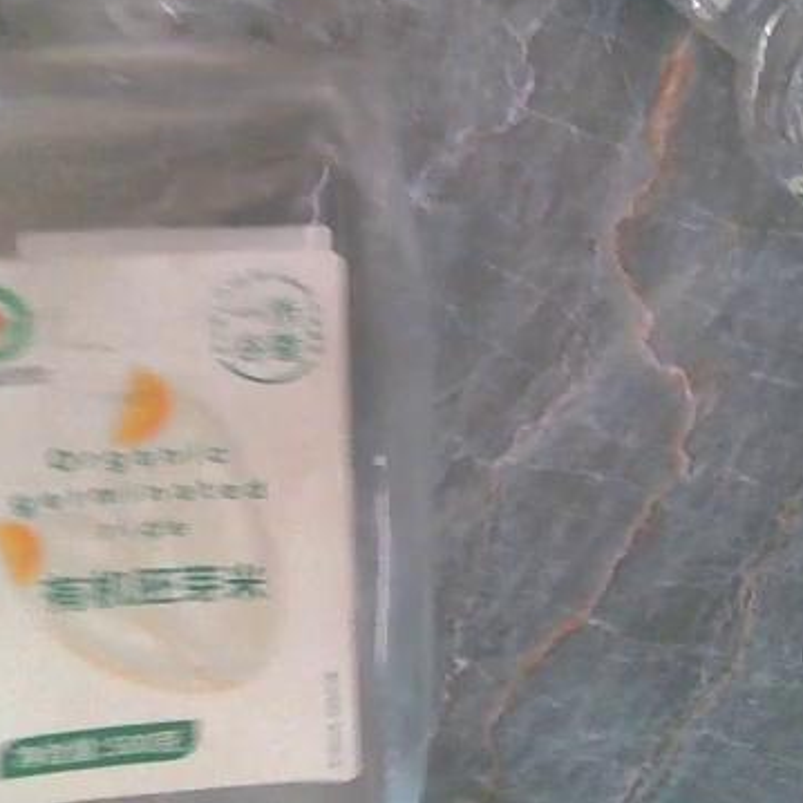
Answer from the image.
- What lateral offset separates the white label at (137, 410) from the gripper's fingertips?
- 3.4 centimeters to the left.
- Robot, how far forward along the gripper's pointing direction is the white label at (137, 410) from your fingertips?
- 3.7 centimeters.
